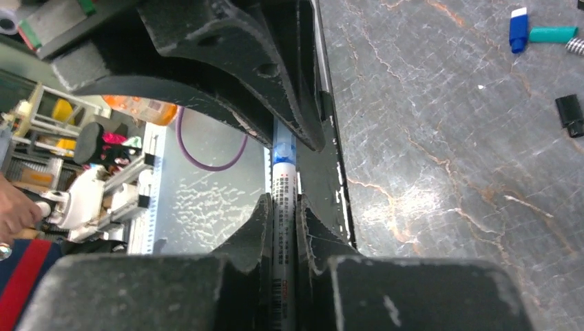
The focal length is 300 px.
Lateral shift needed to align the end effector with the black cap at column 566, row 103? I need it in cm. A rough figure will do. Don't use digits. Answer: right by twenty-two centimetres
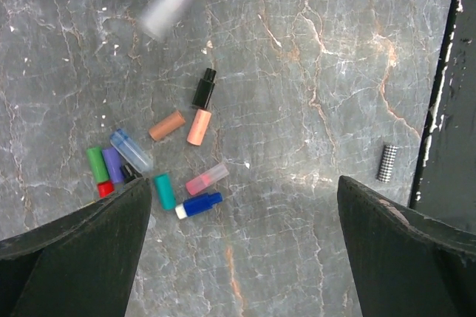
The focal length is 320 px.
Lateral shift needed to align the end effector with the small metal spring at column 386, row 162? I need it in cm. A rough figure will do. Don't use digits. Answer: right by thirteen centimetres
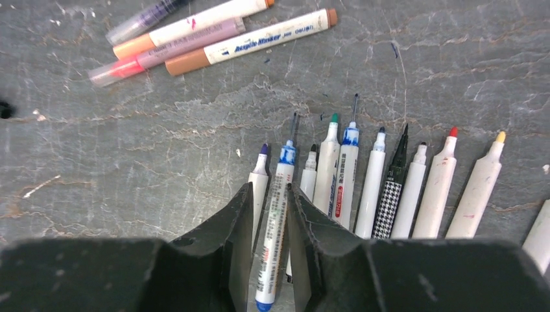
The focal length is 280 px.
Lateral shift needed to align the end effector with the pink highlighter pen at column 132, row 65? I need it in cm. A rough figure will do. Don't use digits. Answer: left by ten centimetres
